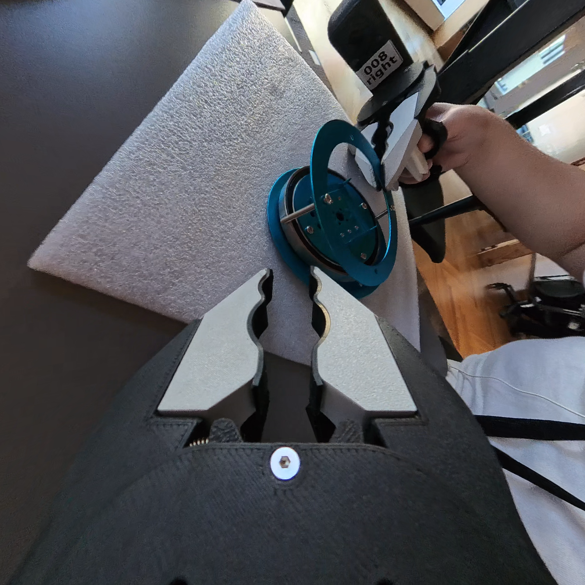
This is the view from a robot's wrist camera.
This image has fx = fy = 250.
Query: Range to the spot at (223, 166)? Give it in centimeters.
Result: 16.7 cm
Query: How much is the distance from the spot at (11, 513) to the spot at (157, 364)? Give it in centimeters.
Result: 7.1 cm
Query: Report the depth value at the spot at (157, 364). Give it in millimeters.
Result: 77 mm
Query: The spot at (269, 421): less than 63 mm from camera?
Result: nope
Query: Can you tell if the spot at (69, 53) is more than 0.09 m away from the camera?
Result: yep
